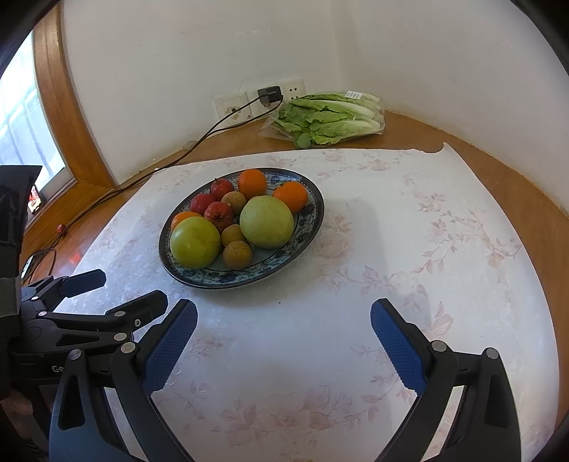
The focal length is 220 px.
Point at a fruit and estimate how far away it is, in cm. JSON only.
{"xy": [267, 222], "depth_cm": 17.0}
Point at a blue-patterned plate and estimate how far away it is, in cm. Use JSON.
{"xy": [216, 276], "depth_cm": 17.8}
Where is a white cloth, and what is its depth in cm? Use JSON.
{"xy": [283, 372], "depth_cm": 12.4}
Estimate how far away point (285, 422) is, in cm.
9.9
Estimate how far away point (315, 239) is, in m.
0.200
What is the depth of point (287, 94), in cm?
54.3
